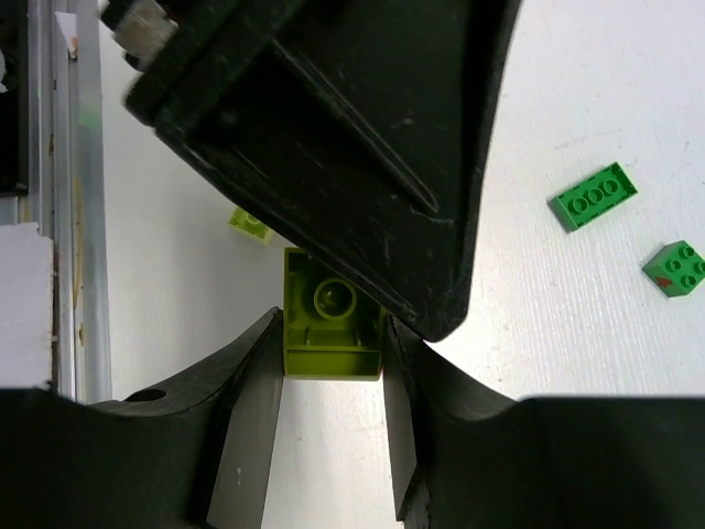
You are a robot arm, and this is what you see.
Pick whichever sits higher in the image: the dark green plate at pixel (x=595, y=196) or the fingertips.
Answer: The dark green plate at pixel (x=595, y=196).
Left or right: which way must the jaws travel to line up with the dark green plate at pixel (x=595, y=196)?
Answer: Right.
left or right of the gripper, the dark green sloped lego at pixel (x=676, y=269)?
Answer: Right.
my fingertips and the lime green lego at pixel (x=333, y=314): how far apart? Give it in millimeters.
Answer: Roughly 16 millimeters.
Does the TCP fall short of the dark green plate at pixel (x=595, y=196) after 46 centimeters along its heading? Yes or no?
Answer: No.
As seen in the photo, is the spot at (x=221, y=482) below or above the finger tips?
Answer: Below.
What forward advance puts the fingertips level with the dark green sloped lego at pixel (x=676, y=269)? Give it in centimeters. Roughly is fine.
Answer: Roughly 13 centimeters.
